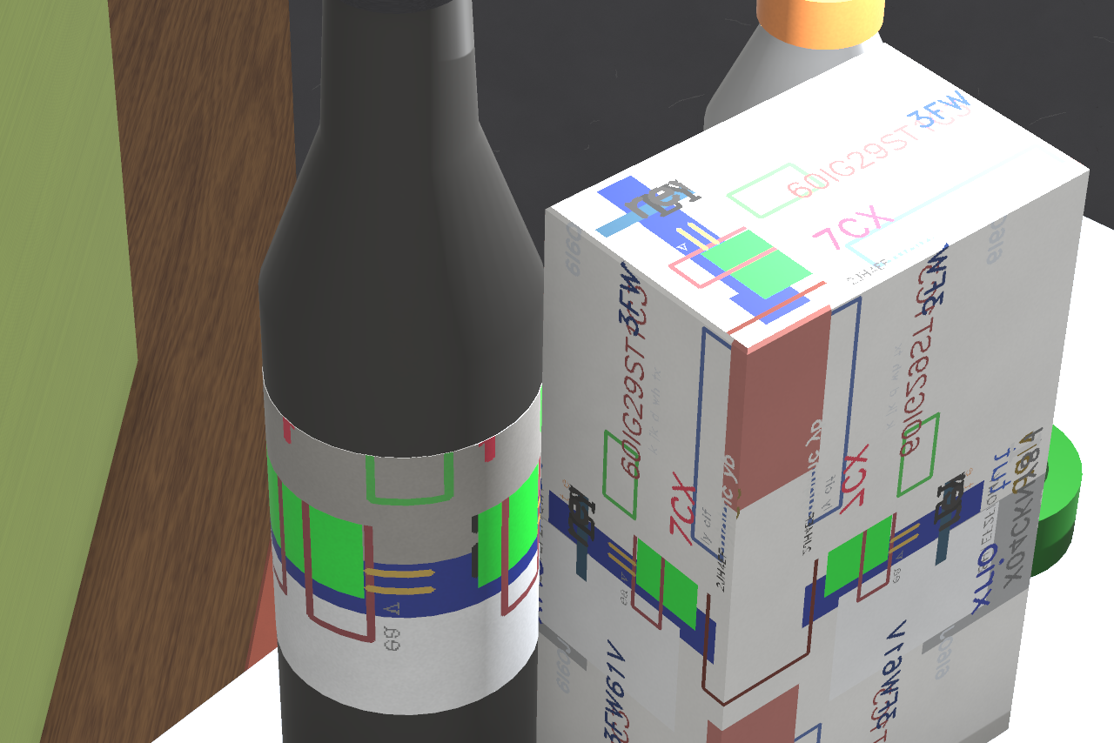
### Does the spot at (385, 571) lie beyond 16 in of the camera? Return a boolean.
True

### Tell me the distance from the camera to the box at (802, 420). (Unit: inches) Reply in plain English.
Its depth is about 25.7 in.

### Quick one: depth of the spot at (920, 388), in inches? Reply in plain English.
Looks like 26.7 in.

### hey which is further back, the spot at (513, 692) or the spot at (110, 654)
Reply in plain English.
The spot at (110, 654) is deeper.

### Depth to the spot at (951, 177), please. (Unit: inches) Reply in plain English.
Maybe 26.5 in.

